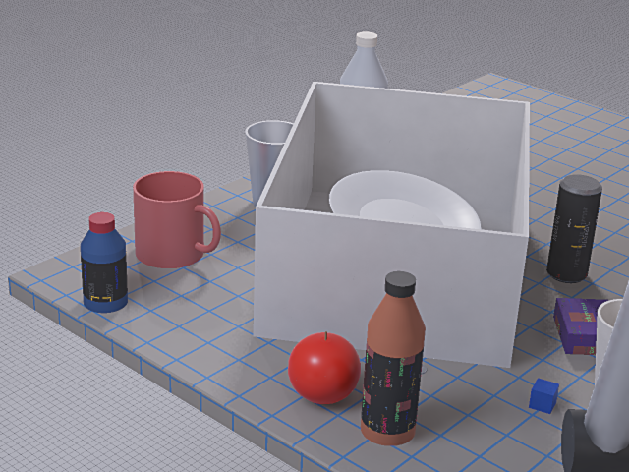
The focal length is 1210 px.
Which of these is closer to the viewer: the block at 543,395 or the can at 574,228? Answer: the block
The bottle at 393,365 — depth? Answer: roughly 1.20 m
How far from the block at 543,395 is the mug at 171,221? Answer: roughly 0.52 m
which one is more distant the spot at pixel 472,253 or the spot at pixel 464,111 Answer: the spot at pixel 464,111
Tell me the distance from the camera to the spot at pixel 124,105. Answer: roughly 3.75 m
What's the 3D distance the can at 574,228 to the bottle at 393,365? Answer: roughly 0.43 m
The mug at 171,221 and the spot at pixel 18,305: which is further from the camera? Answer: the spot at pixel 18,305
